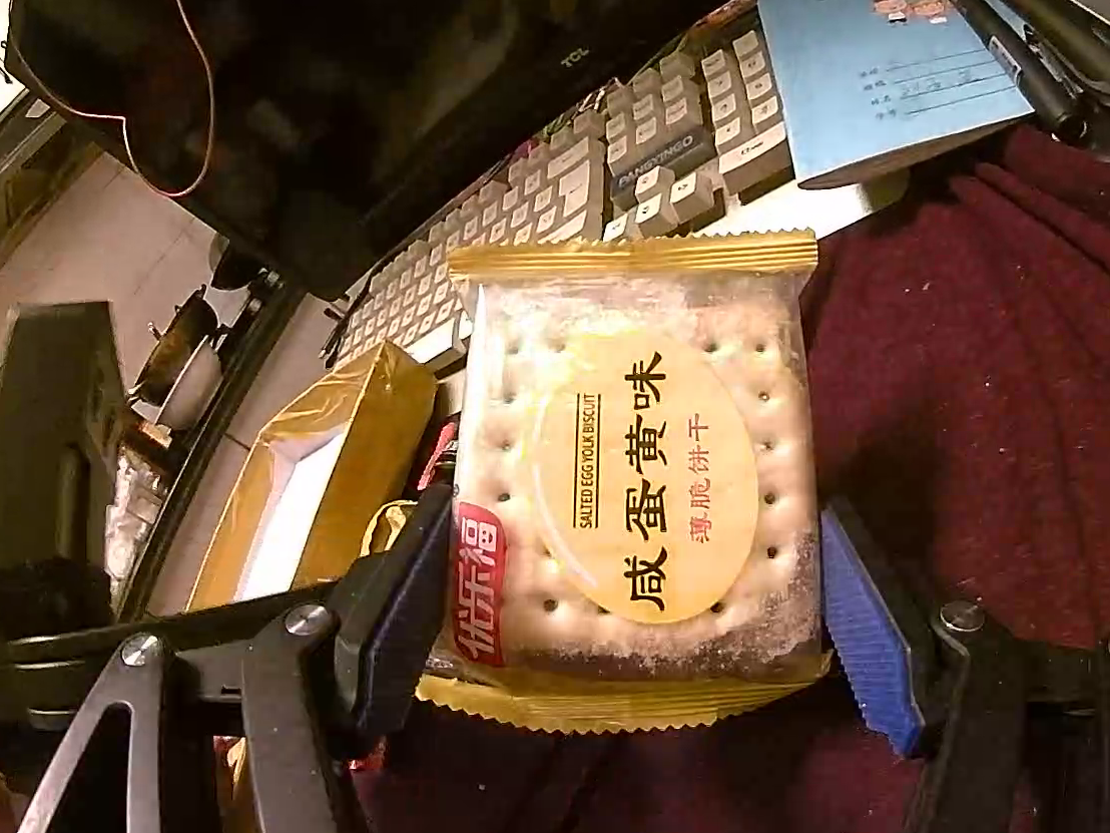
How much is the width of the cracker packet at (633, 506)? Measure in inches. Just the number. 2.6
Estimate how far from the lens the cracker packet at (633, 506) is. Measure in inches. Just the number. 4.2
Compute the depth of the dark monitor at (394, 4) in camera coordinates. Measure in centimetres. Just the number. 31.2
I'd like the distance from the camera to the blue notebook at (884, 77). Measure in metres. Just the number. 0.190
